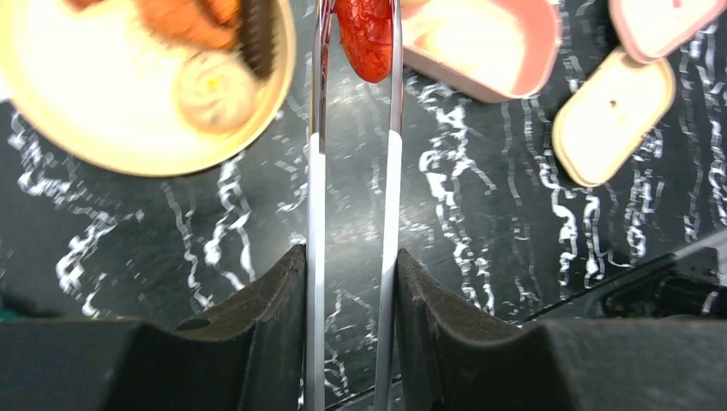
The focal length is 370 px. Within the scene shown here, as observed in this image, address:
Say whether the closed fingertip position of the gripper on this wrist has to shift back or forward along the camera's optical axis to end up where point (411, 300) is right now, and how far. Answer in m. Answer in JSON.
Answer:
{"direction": "back", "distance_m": 0.057}

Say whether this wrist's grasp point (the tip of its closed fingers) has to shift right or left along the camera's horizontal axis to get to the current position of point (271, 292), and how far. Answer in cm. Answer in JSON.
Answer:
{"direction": "left", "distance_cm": 2.0}

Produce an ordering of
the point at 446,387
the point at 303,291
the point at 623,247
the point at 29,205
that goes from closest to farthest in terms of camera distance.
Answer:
the point at 446,387 < the point at 303,291 < the point at 29,205 < the point at 623,247

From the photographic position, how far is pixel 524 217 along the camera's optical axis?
408 mm

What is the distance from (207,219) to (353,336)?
177 mm

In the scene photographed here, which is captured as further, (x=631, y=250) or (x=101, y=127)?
(x=631, y=250)

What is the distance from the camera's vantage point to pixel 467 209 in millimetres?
385

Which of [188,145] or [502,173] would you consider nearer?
[188,145]

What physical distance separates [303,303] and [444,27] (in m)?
0.291

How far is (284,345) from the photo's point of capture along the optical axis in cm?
9.0

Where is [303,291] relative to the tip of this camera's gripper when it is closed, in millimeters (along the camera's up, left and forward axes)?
(-9, 15, -31)

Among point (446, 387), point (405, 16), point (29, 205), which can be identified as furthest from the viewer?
point (405, 16)

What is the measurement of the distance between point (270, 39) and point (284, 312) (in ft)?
0.845

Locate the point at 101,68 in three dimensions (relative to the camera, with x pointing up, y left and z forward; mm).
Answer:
(106, 192, 275)

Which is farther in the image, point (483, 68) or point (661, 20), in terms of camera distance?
point (661, 20)

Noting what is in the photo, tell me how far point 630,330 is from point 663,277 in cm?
58.0

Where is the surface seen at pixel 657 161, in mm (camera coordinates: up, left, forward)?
(60, -375, 457)

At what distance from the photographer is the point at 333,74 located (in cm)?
32.9

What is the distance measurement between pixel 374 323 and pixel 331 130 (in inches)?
7.57

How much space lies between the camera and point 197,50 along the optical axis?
289mm

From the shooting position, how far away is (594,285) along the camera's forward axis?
0.450 meters

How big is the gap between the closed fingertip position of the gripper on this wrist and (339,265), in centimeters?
20.5

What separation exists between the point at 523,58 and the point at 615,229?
0.245 metres

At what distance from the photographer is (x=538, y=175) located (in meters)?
0.407

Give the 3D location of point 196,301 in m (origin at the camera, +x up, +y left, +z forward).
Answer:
(-0.080, 0.138, 0.318)

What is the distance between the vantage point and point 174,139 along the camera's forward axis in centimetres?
29.3

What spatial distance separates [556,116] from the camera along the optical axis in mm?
405
